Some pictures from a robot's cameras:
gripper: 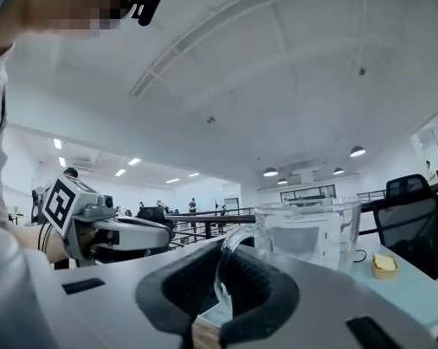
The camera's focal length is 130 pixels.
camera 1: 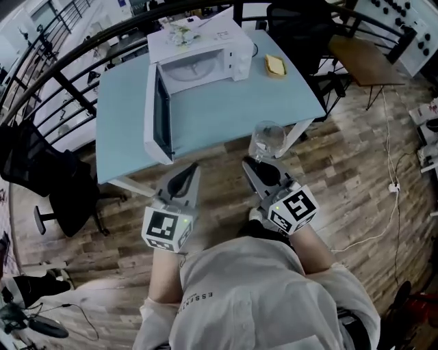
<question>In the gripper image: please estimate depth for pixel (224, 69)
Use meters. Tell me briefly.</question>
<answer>Somewhere near 2.09 metres.</answer>
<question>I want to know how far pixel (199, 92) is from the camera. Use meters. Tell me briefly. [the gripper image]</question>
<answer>Roughly 2.52 metres.</answer>
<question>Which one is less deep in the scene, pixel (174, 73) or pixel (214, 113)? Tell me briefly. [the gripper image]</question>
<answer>pixel (174, 73)</answer>
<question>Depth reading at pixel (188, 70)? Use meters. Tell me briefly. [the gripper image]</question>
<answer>Roughly 2.03 metres.</answer>
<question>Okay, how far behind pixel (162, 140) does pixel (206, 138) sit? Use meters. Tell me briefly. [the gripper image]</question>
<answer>Around 0.90 metres, I think.</answer>
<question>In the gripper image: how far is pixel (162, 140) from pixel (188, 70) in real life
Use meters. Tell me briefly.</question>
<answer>Somewhere around 1.50 metres.</answer>
